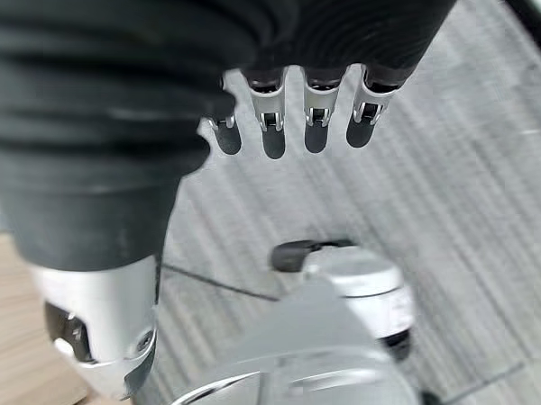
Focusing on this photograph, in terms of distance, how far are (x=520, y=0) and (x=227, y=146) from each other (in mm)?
643

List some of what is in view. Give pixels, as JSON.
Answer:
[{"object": "grey striped carpet floor", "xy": [435, 182]}]

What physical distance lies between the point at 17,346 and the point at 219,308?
1.213 ft

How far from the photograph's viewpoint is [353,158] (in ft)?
1.854

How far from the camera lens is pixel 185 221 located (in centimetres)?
60.3

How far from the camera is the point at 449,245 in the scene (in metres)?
0.531

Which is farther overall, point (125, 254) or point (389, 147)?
point (389, 147)

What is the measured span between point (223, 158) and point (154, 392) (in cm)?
53.1

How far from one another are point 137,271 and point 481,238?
0.616 m

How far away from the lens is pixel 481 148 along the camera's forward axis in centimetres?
53.3

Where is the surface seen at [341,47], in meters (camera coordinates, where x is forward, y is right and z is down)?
(0.078, 0.019, -0.041)

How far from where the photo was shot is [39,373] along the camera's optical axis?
1.634ft

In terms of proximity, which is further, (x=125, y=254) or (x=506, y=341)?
(x=506, y=341)

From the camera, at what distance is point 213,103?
69 millimetres

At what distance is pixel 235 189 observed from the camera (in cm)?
59.3

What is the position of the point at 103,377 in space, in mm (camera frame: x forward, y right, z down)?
(88, -54, 56)

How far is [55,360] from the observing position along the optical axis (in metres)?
0.539

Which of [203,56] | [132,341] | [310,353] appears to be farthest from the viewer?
[310,353]
